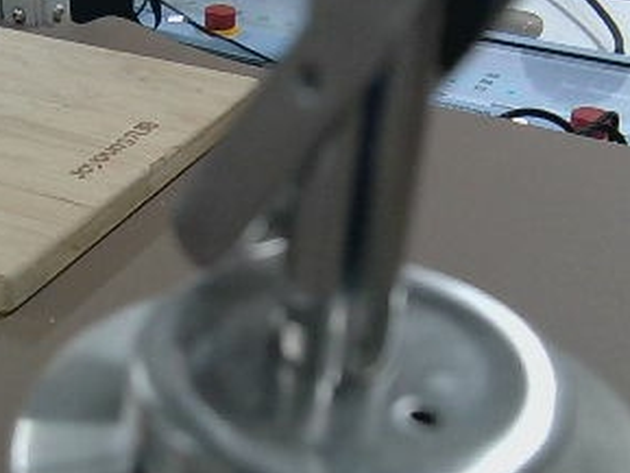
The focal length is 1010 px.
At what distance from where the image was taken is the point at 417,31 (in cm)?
6.0

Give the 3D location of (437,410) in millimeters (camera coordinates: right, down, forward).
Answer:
(9, 13, 73)

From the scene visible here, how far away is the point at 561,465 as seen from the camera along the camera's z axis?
0.255 feet

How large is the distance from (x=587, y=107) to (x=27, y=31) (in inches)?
15.53

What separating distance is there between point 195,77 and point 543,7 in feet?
2.204

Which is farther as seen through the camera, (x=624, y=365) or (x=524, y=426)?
(x=624, y=365)

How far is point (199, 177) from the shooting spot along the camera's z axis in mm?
75

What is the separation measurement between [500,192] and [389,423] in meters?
0.438

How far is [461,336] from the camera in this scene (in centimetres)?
8.1

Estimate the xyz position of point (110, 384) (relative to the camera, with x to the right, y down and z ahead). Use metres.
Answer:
(-0.017, 0.012, 0.080)

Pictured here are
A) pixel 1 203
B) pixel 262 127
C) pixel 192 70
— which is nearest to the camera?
pixel 262 127

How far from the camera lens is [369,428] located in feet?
0.230

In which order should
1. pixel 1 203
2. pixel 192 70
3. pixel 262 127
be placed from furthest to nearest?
pixel 192 70 > pixel 1 203 > pixel 262 127

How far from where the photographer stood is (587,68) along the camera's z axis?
2.935 ft

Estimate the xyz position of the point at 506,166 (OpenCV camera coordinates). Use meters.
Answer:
(0.097, -0.035, 0.528)

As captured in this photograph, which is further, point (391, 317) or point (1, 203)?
point (1, 203)

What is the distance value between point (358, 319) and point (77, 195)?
37.1 cm

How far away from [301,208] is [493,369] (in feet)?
0.068

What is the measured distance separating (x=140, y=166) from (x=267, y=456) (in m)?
0.401

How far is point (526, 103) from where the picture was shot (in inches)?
32.13

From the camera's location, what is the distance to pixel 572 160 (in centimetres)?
54.0

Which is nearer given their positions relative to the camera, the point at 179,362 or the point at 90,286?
the point at 179,362

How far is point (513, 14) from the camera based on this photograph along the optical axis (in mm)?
1047
